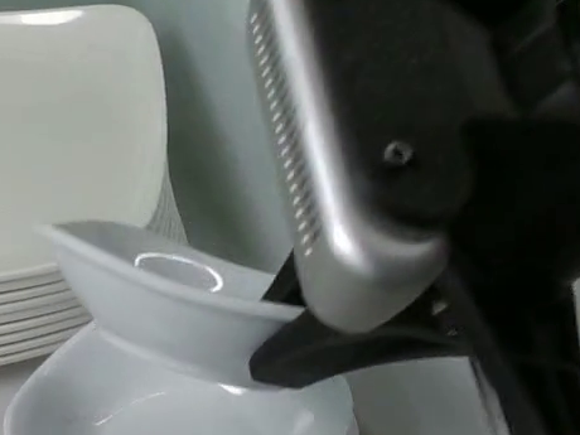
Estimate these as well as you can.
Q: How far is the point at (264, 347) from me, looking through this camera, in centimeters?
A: I'd say 35.0 centimetres.
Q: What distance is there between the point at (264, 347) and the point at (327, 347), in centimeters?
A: Close to 3.0 centimetres.
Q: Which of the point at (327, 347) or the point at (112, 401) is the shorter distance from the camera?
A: The point at (327, 347) is closest.
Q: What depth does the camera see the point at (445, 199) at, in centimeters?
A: The depth is 23.2 centimetres.
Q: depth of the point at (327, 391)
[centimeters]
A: 45.7 centimetres, roughly.
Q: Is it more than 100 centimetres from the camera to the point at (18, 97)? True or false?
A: false
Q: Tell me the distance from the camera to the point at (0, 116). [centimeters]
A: Its depth is about 61.1 centimetres.
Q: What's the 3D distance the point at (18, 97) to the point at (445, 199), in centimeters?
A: Estimated: 43.9 centimetres.
